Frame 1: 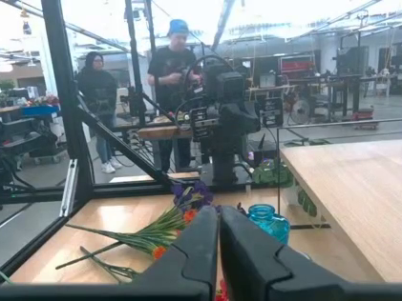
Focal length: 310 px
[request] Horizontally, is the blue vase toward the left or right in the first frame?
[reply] Right.
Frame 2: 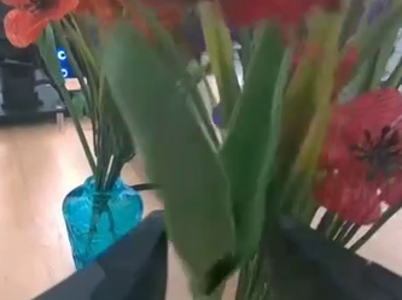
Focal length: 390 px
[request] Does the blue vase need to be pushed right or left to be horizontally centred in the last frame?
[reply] Right.
